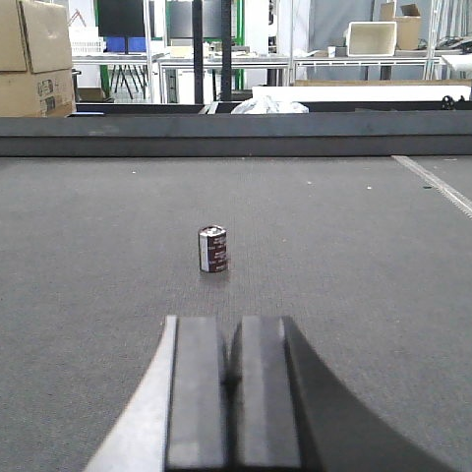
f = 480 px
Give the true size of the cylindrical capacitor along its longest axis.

Probably 0.048 m.

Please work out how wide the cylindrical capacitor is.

Maybe 0.026 m.

